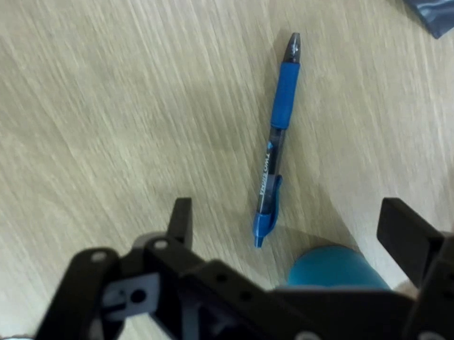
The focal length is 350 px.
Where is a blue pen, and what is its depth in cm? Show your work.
Pixel: (266, 217)
Endpoints: (261, 246), (296, 32)
Size in pixels = √((296 − 261)² + (246 − 32)²) = 217 px
True size ≈ 13.5 cm
Distance = focal length × true size ÷ size in pixels = 350 × 13.5 ÷ 217 = 21.8 cm
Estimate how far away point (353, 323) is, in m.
0.084
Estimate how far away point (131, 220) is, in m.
0.235
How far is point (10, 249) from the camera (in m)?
0.244
